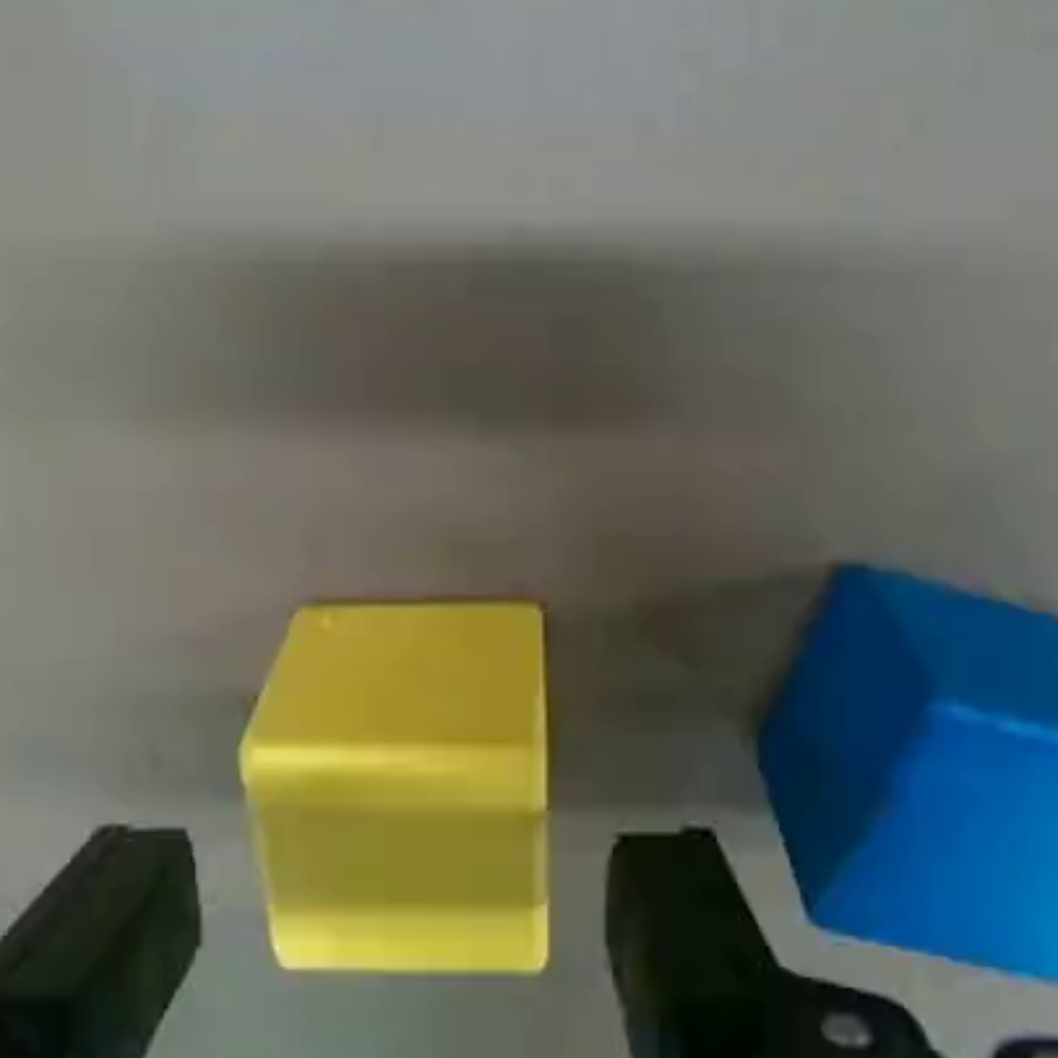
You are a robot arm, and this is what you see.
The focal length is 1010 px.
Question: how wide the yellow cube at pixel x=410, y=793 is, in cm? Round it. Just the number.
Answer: 5

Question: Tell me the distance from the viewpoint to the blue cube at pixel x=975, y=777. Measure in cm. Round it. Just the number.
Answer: 15

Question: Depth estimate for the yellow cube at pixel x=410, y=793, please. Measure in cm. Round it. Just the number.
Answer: 16

